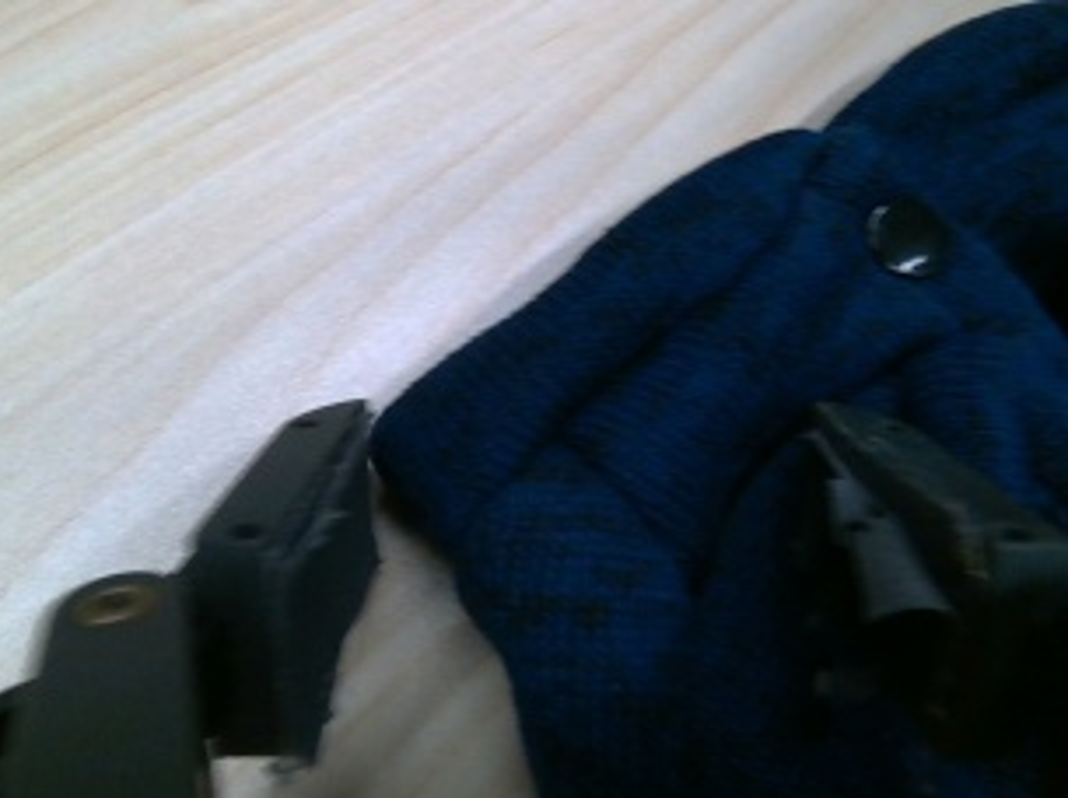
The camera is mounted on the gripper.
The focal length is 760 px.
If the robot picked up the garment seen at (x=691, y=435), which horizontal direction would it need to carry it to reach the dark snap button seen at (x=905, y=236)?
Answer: Right
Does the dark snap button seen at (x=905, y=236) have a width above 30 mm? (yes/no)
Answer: No
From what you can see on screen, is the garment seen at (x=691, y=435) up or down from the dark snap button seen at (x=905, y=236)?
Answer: Down
